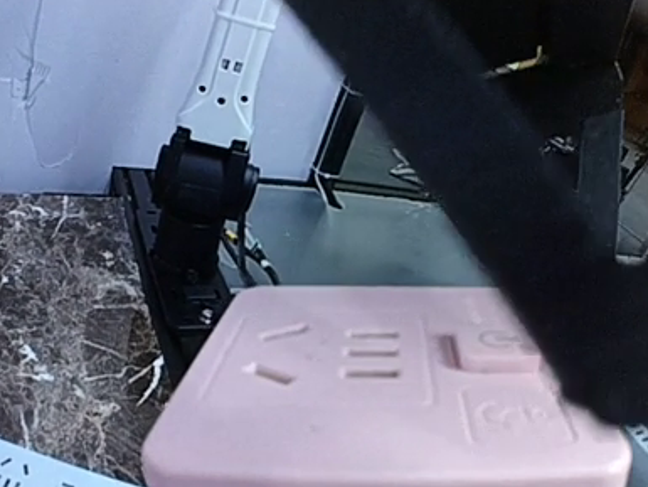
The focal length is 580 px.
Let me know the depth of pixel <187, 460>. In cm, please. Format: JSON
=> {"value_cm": 6.1}
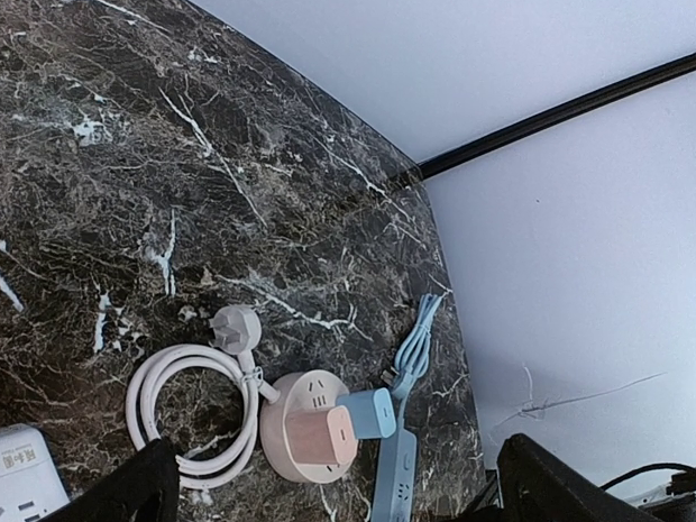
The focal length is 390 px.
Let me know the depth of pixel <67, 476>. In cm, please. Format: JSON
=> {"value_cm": 15.5}
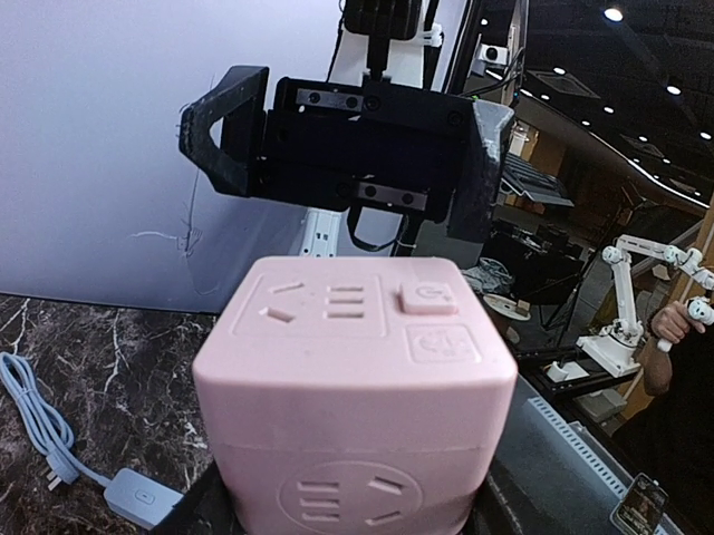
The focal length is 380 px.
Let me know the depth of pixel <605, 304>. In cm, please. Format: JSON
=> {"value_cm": 282.1}
